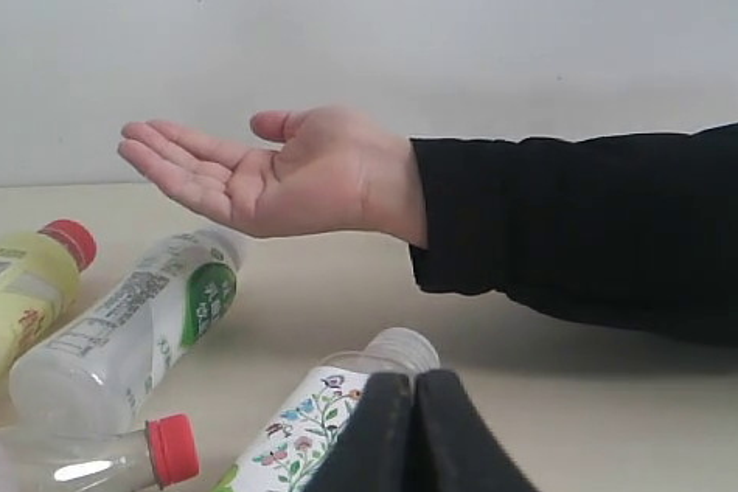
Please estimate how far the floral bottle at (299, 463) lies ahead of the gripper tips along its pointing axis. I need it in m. 0.157
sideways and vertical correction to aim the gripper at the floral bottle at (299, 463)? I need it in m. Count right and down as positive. [-0.042, 0.130]
